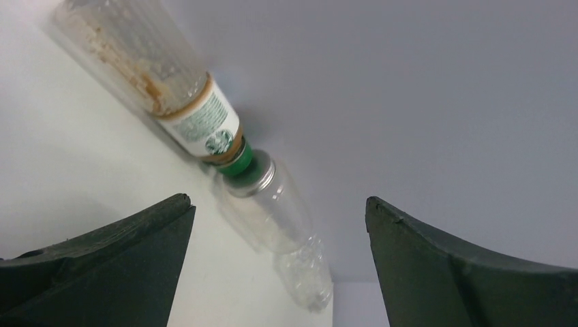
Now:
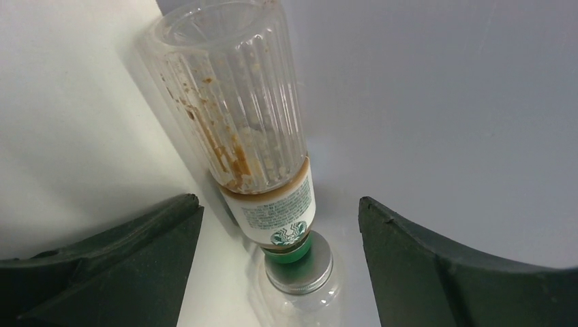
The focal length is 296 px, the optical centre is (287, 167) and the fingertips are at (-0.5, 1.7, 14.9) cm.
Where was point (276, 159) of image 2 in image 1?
[176, 79]
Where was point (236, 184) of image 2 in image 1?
[158, 107]
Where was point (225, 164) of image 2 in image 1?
[142, 91]
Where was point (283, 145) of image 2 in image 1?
[176, 67]
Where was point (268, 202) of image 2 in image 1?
[186, 116]
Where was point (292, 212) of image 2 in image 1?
[210, 122]
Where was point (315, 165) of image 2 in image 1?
[231, 89]
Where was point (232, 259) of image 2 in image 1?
[192, 181]
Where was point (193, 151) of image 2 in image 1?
[124, 92]
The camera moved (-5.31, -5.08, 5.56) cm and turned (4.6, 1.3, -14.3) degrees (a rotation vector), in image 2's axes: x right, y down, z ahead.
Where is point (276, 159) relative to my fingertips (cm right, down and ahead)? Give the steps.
Same point in image 1: (176, 79)
Lens distortion: small
Without the rotation = (176, 79) rotated by (-4.6, -1.3, 14.3) degrees = (193, 79)
Parallax in x = 193 - 276 = -83 px
Pixels from centre = 193 - 287 = -94 px
Depth = (focal length * move right - pixels from centre * move ahead) / parallax = (296 * (-5.31) - (-94) * 5.56) / (-83) = (-1571.76 - (-522.64)) / (-83) = -1049.12 / (-83) = 12.6 cm
Right of the camera = (x - centre x) * depth / focal length = (276 - 287) * 12.6 / 296 = -0.5 cm
Down from the camera = (y - centre y) * depth / focal length = (159 - 167) * 12.6 / 296 = -0.3 cm
Offset = (right, down, depth) - fingertips = (-0.5, -0.3, 12.6) - (-0.5, 1.7, 14.9) = (0.0, -2.0, -2.3) cm
Would the fingertips close on that exact spot? no
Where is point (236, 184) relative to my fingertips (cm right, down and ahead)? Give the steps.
Same point in image 1: (158, 107)
Lens distortion: small
Without the rotation = (158, 107) rotated by (-4.6, -1.3, 14.3) degrees = (168, 100)
Parallax in y = 100 - 184 = -84 px
Pixels from centre = 100 - 167 = -67 px
Depth = (focal length * move down - pixels from centre * move ahead) / parallax = (296 * (-5.08) - (-67) * 5.56) / (-84) = (-1503.68 - (-372.52)) / (-84) = -1131.16 / (-84) = 13.5 cm
Right of the camera = (x - centre x) * depth / focal length = (236 - 287) * 13.5 / 296 = -2.3 cm
Down from the camera = (y - centre y) * depth / focal length = (184 - 167) * 13.5 / 296 = 0.8 cm
Offset = (right, down, depth) - fingertips = (-2.3, 0.8, 13.5) - (-0.5, 1.7, 14.9) = (-1.8, -0.9, -1.4) cm
Would the fingertips close on that exact spot? maybe
